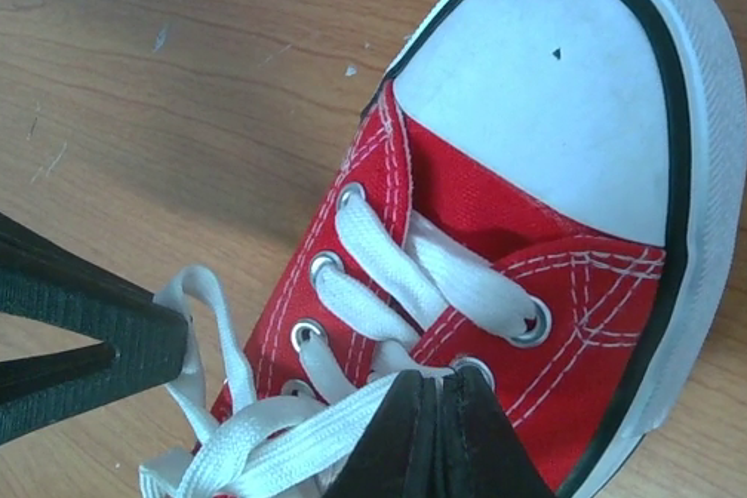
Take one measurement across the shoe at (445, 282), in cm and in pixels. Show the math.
Actual size ~ 8.5 cm
Opposite edges: (336, 178), (627, 455)
Size in the image = sqrt((627 - 336)**2 + (455 - 178)**2) = 402 px
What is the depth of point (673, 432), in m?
0.132
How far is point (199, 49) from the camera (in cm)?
22.4
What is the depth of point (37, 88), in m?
0.281
